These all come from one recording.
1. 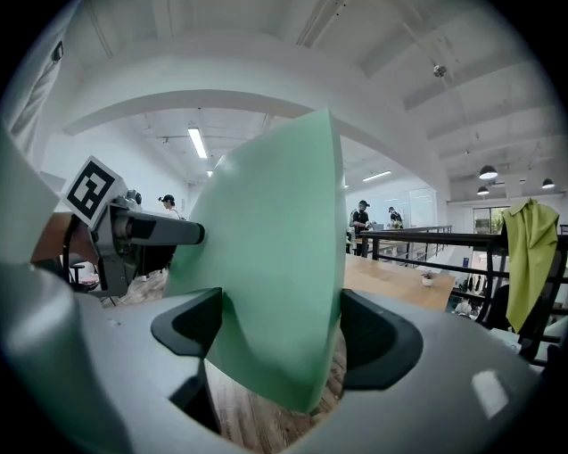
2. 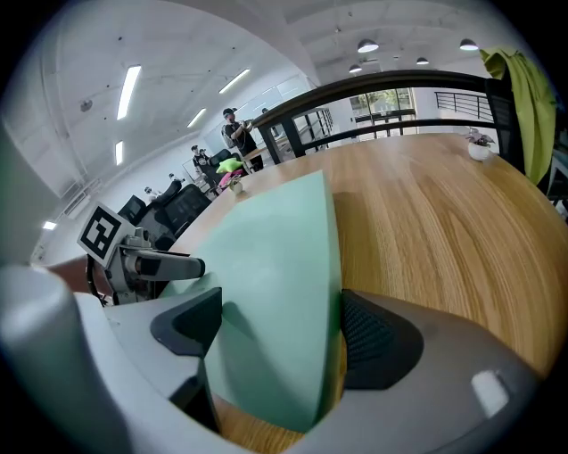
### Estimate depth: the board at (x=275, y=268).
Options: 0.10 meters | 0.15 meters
0.10 meters

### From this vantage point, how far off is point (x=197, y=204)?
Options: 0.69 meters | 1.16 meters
1.16 meters

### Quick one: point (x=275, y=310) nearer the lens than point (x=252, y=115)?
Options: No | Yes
Yes

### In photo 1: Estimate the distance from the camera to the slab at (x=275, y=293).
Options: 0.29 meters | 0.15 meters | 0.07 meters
0.07 meters

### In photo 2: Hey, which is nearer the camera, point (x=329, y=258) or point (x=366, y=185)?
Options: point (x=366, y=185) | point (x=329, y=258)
point (x=329, y=258)

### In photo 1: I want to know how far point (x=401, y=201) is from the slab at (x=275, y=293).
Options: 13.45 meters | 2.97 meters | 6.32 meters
6.32 meters

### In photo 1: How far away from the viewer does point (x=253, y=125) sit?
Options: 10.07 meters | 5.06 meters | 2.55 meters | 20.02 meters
2.55 meters

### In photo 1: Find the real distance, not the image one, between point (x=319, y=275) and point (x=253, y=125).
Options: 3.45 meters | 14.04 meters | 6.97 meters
3.45 meters

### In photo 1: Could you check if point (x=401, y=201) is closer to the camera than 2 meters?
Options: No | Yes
No

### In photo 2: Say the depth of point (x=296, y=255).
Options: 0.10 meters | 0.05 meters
0.10 meters

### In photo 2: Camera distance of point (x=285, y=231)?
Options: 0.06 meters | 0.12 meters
0.12 meters

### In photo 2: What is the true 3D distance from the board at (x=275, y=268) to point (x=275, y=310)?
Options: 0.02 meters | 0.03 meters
0.03 meters

